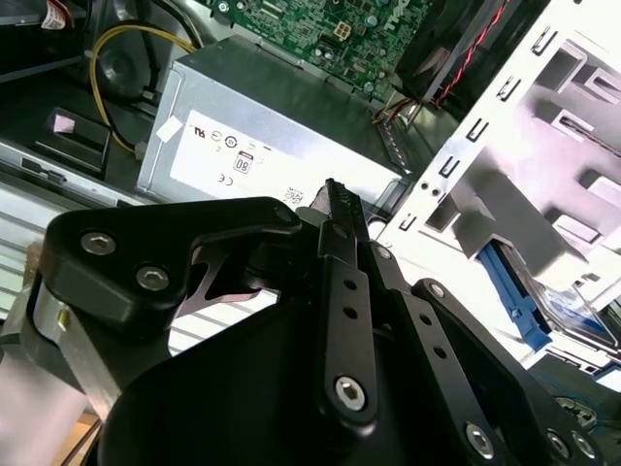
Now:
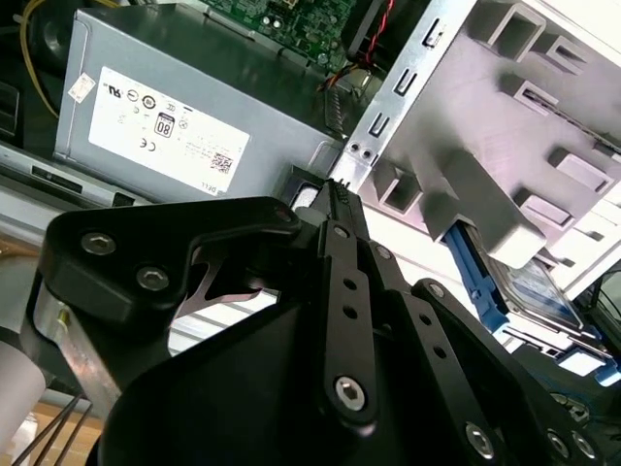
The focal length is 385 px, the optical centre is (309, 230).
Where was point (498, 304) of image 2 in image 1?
[540, 324]
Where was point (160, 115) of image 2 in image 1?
[240, 153]
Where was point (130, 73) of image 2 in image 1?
[216, 116]
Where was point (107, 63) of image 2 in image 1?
[195, 107]
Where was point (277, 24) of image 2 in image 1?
[327, 56]
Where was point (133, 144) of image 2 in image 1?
[211, 179]
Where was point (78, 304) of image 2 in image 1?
on the gripper
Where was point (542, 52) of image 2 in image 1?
[581, 83]
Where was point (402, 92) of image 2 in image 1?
[473, 139]
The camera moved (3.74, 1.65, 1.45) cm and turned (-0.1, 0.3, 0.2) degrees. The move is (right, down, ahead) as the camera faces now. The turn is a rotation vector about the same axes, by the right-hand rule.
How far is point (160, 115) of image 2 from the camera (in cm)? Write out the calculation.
In image 1: (240, 153)
Lens distortion: small
With the camera's turn undone = (240, 153) rotated by (0.1, -0.3, -0.2) degrees = (238, 152)
Shift in x = 238 − 160 = 78 px
Pixels from centre = 238 − 309 = -71 px
Depth = (focal length × move right − pixels from centre × move ahead) / shift = (385 × 3.74 − (-71) × 1.45) / 78 = (1439.9 − (-102.95)) / 78 = 1542.85 / 78 = 19.8 cm
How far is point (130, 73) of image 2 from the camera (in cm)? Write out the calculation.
In image 1: (216, 116)
Lens distortion: small
With the camera's turn undone = (216, 116) rotated by (0.1, -0.3, -0.2) degrees = (213, 115)
Shift in x = 213 − 130 = 83 px
Pixels from centre = 213 − 309 = -96 px
Depth = (focal length × move right − pixels from centre × move ahead) / shift = (385 × 3.74 − (-96) × 1.45) / 83 = (1439.9 − (-139.2)) / 83 = 1579.1 / 83 = 19.0 cm
